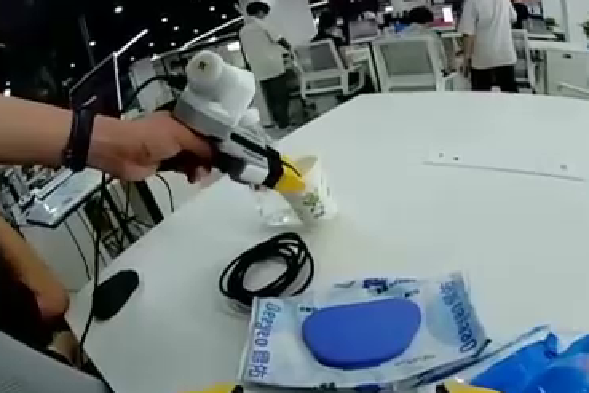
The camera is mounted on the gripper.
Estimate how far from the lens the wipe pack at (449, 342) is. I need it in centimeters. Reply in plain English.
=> About 25.8 cm.
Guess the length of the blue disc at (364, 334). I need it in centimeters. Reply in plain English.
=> 10.0 cm or so.
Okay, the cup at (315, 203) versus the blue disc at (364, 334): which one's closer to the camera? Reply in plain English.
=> The blue disc, it seems.
